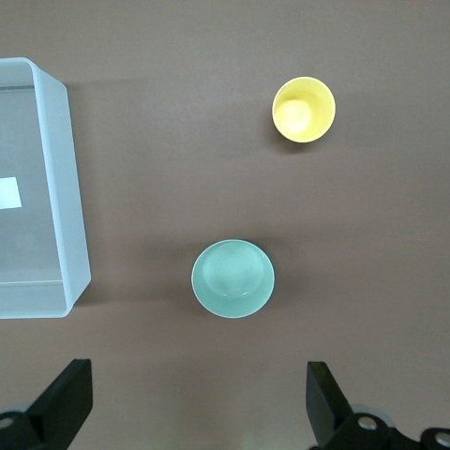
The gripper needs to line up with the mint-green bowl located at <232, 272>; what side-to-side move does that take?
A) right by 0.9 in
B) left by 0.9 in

A)

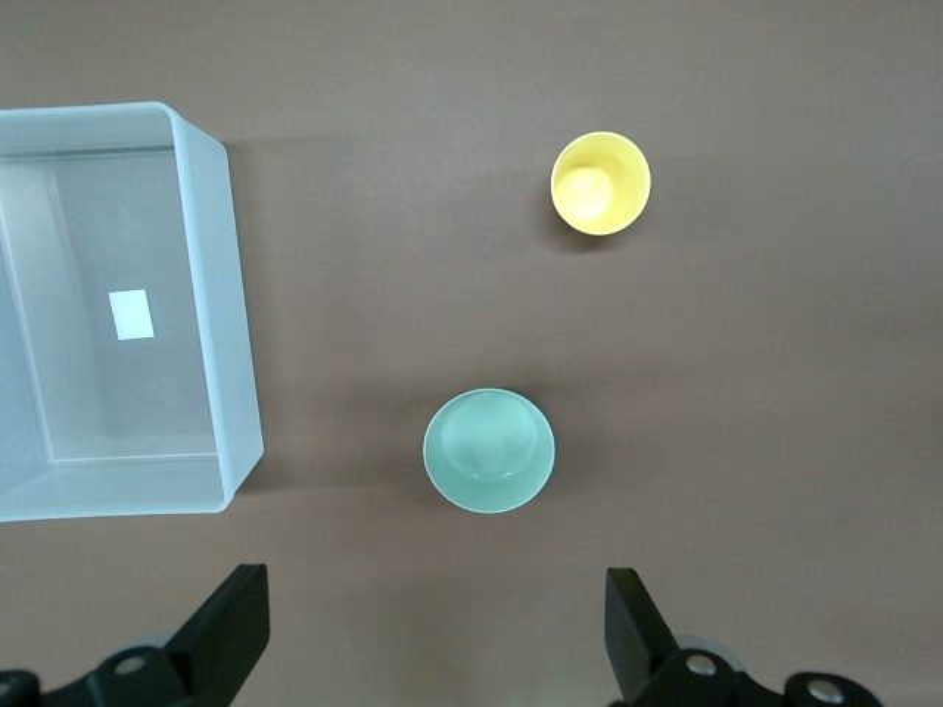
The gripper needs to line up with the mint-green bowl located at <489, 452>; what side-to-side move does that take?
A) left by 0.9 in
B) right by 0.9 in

B)

